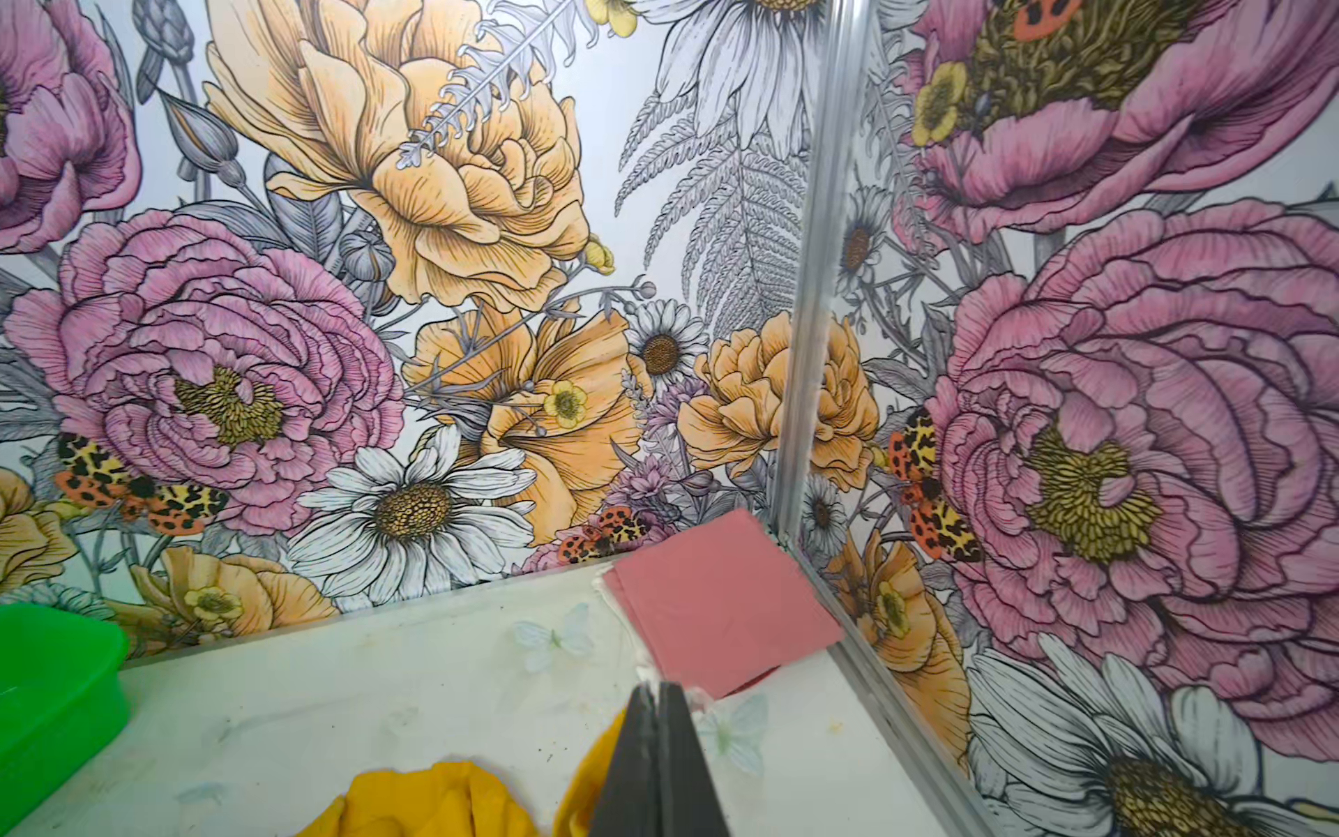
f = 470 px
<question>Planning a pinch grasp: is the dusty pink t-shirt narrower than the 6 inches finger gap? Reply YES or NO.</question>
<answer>NO.</answer>
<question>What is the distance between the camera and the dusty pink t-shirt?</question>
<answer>23.3 inches.</answer>
